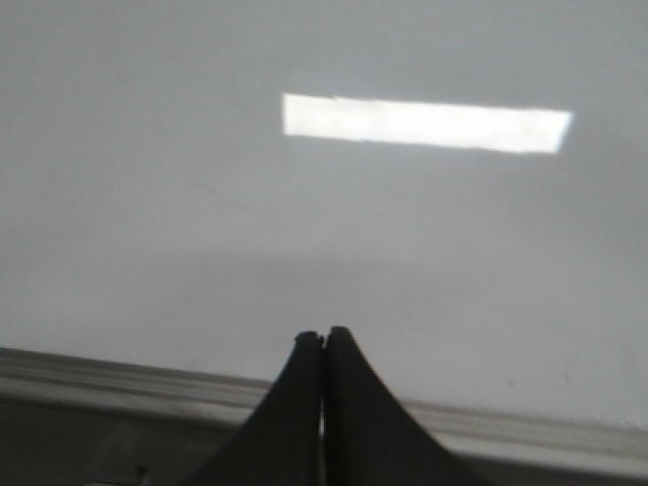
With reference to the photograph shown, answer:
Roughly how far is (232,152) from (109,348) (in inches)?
3.79

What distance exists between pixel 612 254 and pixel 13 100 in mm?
270

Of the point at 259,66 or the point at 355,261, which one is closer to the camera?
the point at 355,261

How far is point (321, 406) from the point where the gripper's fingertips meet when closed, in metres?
0.028

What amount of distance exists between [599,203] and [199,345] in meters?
0.171

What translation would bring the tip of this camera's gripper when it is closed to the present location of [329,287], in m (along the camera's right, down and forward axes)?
(0.000, -0.009, 0.086)

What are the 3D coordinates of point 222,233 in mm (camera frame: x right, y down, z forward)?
(-45, 0, 212)

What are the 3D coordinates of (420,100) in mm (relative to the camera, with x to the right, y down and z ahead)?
(41, -58, 219)

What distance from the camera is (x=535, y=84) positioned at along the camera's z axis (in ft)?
0.710

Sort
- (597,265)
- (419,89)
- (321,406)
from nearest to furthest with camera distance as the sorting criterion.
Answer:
(321,406) → (597,265) → (419,89)

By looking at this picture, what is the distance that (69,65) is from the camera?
0.235 metres

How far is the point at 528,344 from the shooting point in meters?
0.193

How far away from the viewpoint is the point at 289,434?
0.073 metres

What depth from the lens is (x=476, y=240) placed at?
0.202 m

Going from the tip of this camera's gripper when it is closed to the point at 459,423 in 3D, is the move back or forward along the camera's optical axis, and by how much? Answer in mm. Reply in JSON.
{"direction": "forward", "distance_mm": 66}

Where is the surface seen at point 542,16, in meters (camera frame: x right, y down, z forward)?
(0.096, -0.097, 0.224)

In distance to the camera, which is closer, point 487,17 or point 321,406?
point 321,406

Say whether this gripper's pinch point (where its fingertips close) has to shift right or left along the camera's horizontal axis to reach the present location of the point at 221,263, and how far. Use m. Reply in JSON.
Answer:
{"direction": "left", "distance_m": 0.046}

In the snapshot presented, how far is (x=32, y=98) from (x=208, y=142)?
8.7 centimetres

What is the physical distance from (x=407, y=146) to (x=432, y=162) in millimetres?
13

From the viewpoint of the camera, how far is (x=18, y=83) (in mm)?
235

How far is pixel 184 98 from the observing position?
22.7 cm

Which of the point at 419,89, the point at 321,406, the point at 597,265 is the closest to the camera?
the point at 321,406

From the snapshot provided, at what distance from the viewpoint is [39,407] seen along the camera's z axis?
0.196 meters

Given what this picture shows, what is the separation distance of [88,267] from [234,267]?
0.204 ft

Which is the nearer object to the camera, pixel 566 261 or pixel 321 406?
pixel 321 406

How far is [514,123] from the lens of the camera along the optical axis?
0.213 metres
